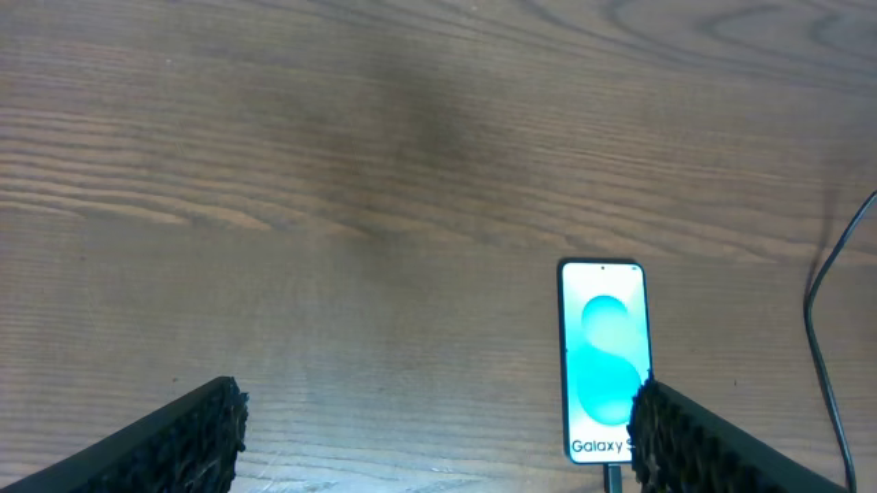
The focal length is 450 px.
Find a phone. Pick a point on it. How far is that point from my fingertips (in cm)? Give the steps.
Where the fingertips would meet: at (437, 404), depth ≈ 9.5 cm
Phone: at (600, 282), depth ≈ 36.7 cm
Forward = object depth - fingertip depth = 36.7 - 9.5 = 27.2 cm
Right of the fingertips ≈ 13.2 cm
Down from the fingertips ≈ -0.4 cm
Straight-line distance = √(forward² + right² + down²) = √(27.2² + 13.2² + (-0.4)²) = 30.2 cm
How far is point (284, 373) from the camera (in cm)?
32.2
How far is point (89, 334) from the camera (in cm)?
30.7
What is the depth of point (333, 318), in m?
0.335
